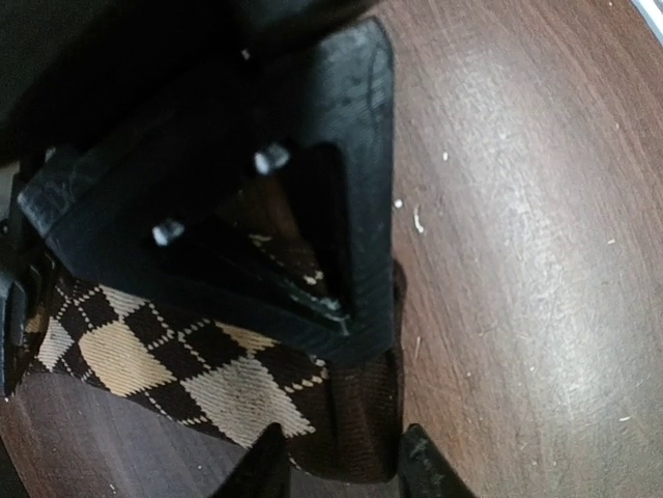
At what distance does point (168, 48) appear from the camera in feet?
0.103

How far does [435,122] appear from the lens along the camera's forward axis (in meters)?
0.104

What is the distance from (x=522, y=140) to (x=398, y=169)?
0.141 feet

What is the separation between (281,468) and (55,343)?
0.142 metres

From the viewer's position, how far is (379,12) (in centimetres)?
10.8

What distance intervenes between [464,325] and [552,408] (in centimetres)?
4.4

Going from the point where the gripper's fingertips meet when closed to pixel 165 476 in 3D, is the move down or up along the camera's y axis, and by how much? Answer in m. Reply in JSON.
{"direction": "down", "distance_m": 0.043}

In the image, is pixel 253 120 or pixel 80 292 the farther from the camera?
pixel 80 292

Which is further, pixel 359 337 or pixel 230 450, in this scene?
pixel 230 450

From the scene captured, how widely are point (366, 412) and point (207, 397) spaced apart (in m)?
0.057

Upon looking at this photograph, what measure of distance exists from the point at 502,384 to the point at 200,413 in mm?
105

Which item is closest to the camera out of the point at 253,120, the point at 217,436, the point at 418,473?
the point at 253,120

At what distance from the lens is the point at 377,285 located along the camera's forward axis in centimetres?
7.8

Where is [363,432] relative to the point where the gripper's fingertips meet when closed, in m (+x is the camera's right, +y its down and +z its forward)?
(0.005, -0.003, 0.000)

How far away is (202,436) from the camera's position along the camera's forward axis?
0.117 m

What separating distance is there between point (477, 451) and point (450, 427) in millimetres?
14

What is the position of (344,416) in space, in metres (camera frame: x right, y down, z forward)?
(0.001, 0.046, 0.096)

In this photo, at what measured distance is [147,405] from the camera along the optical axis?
11.7cm

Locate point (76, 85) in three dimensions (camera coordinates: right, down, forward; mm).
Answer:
(-29, -19, 28)

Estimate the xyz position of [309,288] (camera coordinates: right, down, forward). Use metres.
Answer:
(-0.008, 0.008, 0.092)

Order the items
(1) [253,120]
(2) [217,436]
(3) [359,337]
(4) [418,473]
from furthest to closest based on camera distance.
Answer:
(2) [217,436] → (3) [359,337] → (4) [418,473] → (1) [253,120]

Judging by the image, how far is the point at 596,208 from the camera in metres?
0.093

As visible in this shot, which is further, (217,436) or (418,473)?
(217,436)

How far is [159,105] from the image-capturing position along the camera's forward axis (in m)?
0.040

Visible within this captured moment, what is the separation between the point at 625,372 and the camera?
0.089 metres

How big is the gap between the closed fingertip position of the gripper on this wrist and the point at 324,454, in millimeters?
11

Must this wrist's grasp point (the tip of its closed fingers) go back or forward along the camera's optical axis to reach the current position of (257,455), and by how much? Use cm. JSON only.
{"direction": "back", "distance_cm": 2.3}
